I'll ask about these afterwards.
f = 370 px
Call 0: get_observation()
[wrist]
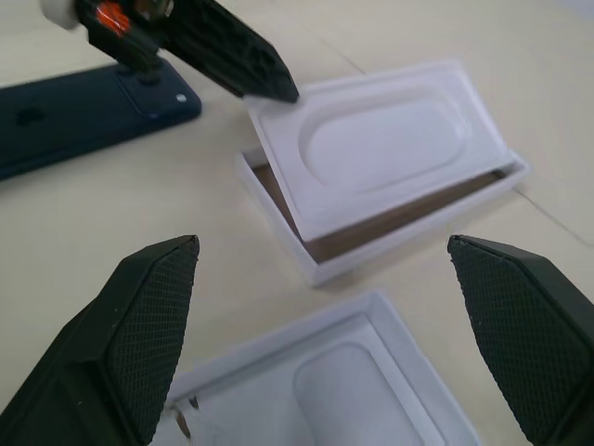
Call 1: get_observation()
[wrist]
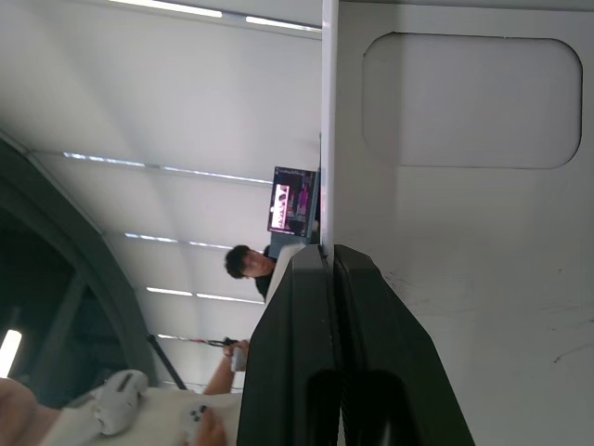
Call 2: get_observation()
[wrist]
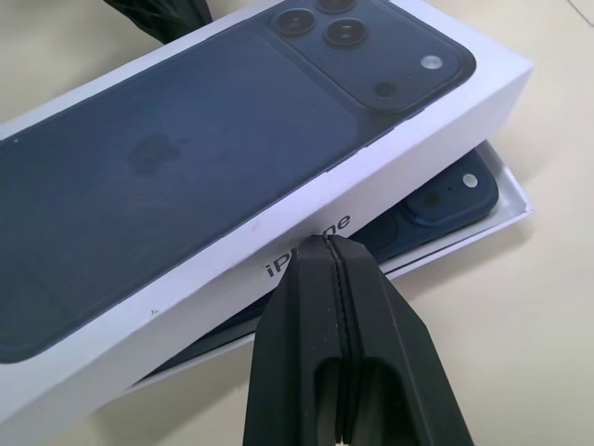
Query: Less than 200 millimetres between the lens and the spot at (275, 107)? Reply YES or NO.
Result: YES
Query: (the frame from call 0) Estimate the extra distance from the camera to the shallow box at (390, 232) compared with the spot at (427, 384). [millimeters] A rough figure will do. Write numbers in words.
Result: fifty-three millimetres
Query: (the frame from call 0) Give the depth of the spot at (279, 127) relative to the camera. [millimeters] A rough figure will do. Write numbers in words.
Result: one hundred ninety-six millimetres
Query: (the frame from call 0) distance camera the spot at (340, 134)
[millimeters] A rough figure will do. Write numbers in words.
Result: two hundred ten millimetres
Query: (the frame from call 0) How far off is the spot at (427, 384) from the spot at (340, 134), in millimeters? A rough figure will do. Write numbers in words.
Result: one hundred thirty-five millimetres
